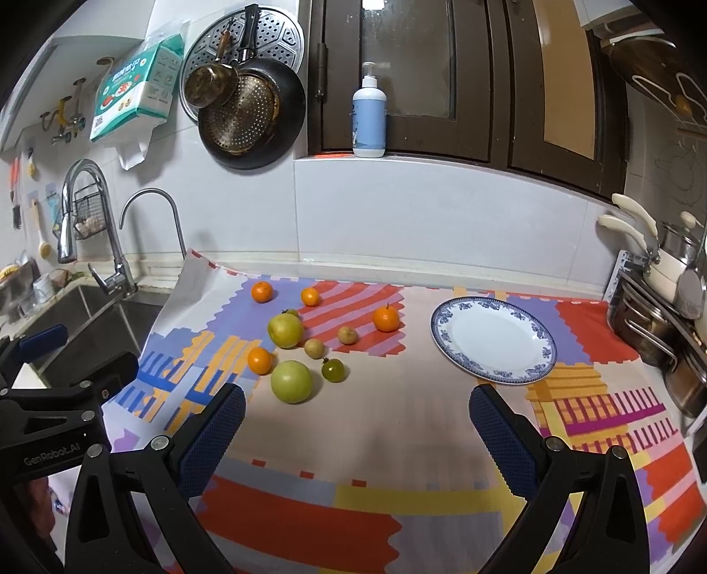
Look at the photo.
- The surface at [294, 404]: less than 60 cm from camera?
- Yes.
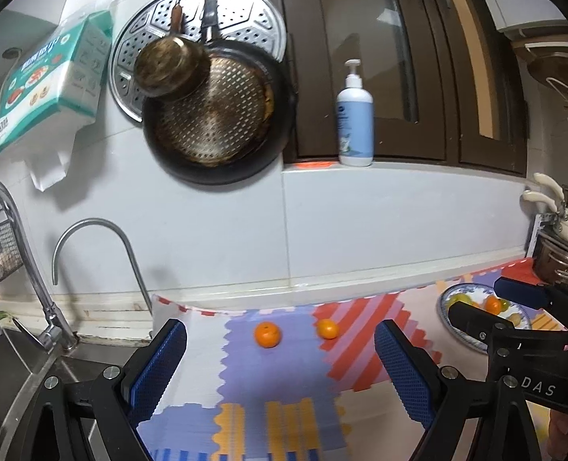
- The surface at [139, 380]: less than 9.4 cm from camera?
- Yes.
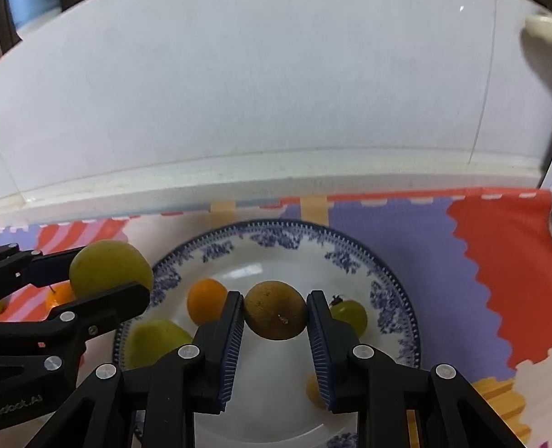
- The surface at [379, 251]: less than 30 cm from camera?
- Yes.
